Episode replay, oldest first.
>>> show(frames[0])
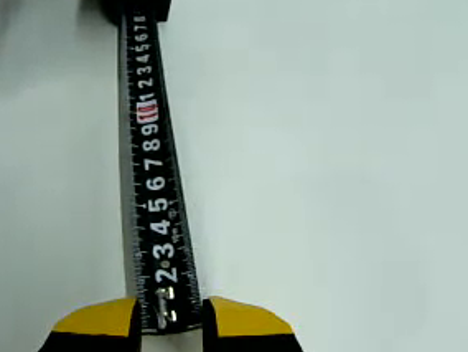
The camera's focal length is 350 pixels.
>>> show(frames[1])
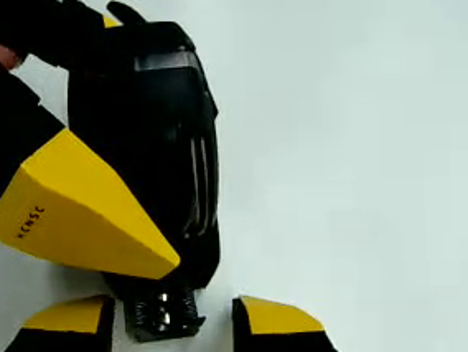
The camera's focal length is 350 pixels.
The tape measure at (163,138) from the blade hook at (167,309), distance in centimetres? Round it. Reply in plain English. Straight line: 7 cm.
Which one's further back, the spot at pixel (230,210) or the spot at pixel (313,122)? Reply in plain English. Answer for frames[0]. the spot at pixel (313,122)
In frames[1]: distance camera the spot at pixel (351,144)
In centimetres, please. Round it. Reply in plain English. Depth: 22 cm.
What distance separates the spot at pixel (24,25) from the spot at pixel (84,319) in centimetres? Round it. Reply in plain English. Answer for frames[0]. Around 23 cm, point to point.
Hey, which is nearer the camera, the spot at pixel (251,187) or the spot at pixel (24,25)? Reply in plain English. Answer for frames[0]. The spot at pixel (251,187) is nearer the lens.
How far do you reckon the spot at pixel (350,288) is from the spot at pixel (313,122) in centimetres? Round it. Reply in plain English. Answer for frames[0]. It comes to 9 cm.
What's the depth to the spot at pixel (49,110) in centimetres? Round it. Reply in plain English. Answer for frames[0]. The depth is 18 cm.
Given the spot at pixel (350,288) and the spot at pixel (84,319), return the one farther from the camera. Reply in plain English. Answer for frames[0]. The spot at pixel (350,288) is more distant.
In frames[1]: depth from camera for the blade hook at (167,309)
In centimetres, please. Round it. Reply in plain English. It's roughly 13 cm from the lens.
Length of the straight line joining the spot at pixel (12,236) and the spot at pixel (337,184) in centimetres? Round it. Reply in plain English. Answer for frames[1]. Straight line: 17 cm.
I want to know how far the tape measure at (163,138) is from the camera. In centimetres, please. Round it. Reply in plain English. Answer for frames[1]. 10 cm or so.
